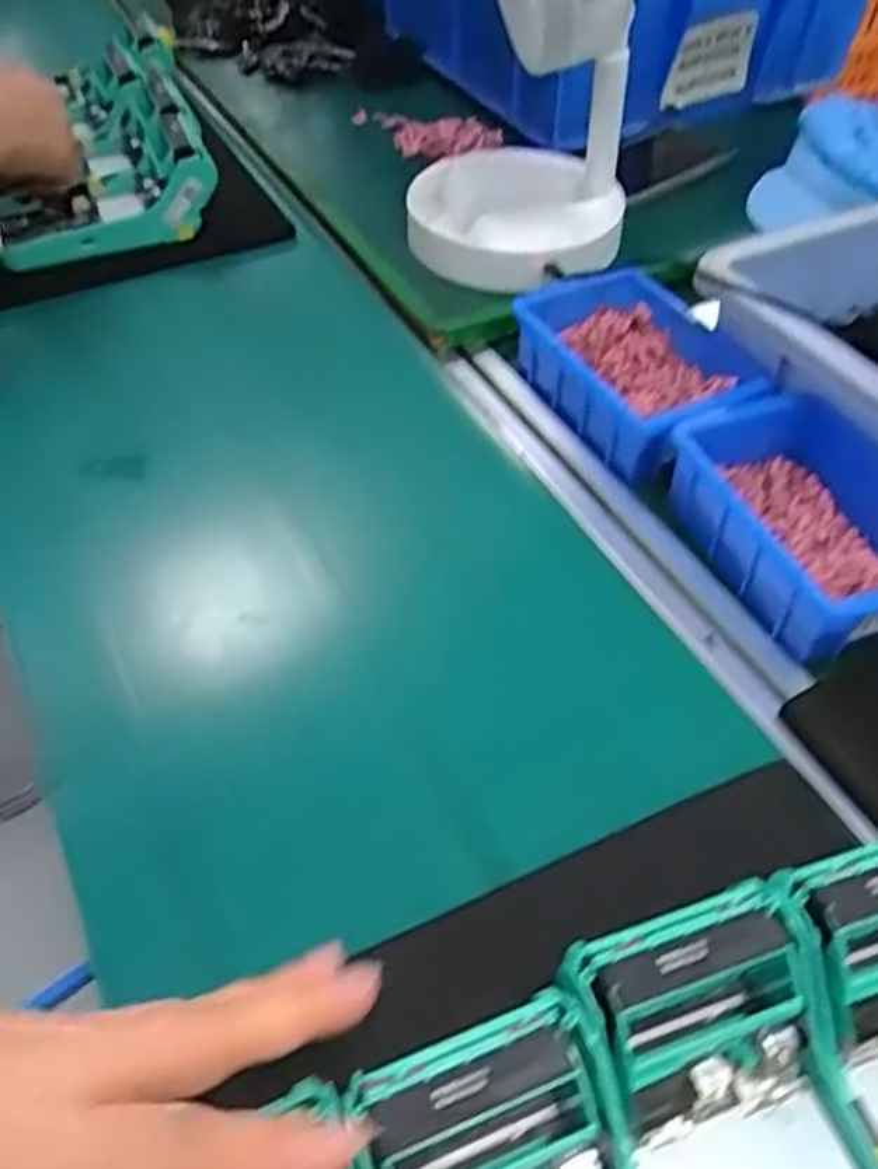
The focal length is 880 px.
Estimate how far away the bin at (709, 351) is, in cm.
55.9
